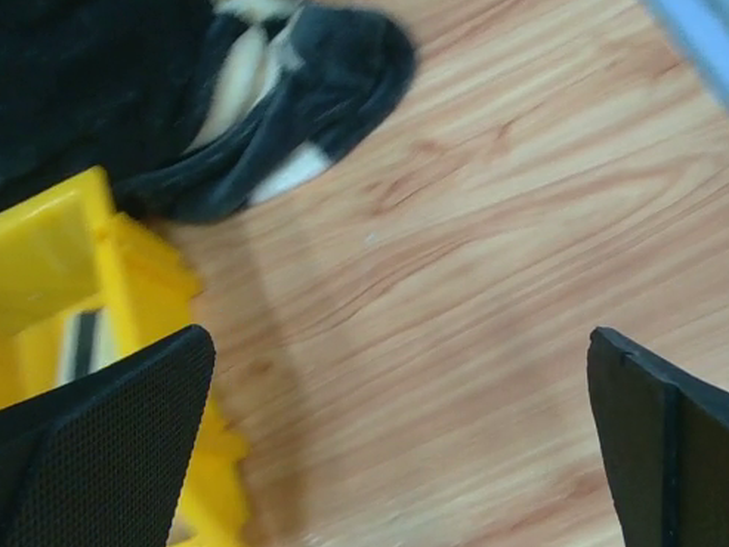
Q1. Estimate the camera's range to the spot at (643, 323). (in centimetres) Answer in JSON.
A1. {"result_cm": 27.4}

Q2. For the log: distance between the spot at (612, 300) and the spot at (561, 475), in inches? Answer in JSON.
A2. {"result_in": 3.2}

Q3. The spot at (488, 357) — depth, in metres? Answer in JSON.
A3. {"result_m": 0.289}

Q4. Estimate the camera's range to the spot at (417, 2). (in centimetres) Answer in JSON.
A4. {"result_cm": 37.0}

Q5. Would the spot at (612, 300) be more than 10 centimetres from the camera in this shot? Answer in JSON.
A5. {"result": true}

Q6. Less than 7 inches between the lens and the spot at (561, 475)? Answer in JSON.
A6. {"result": false}

